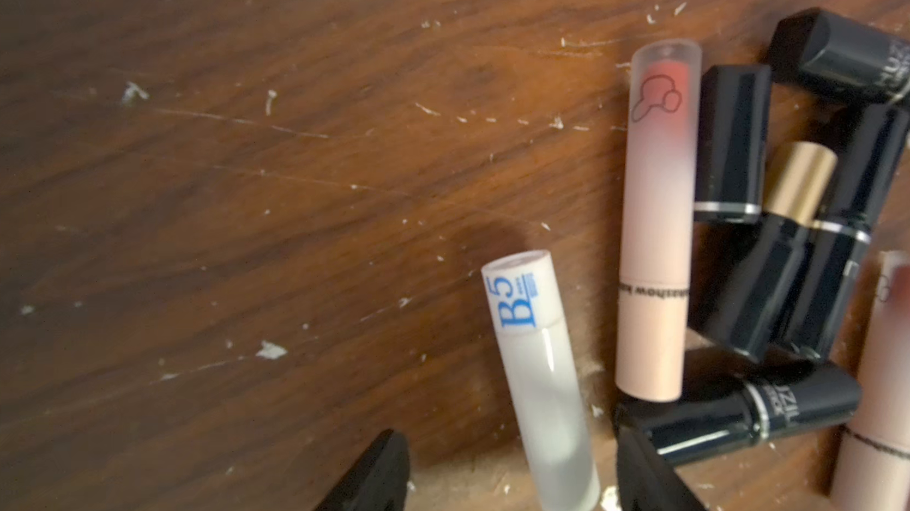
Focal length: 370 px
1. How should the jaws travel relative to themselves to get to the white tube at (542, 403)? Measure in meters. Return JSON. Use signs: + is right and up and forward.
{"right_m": 0.009, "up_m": 0.007, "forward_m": 0.005}
